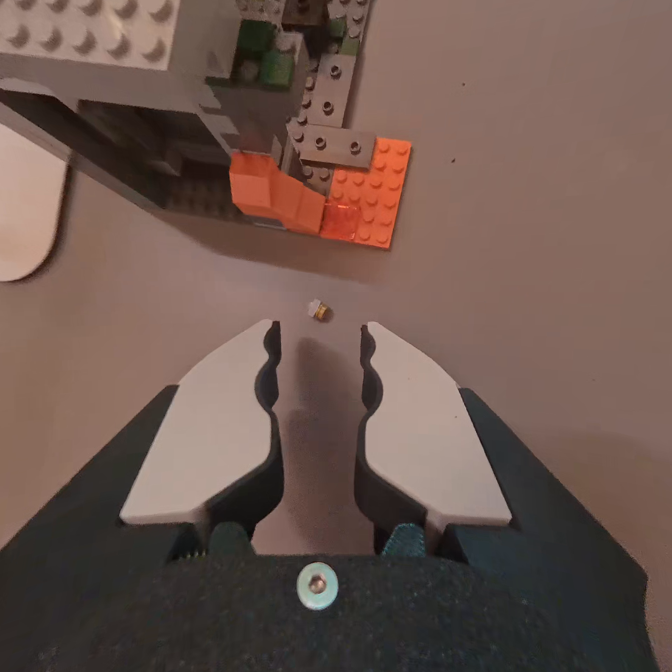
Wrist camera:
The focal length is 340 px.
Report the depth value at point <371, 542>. Around 15.5 centimetres.
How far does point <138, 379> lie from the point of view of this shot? Looks like 17.0 centimetres.
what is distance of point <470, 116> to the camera Roughly 15.9 centimetres from the viewpoint.
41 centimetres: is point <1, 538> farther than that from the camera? No
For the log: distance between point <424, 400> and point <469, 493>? About 2.7 centimetres.
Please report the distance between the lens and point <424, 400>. The depth is 8.9 centimetres.
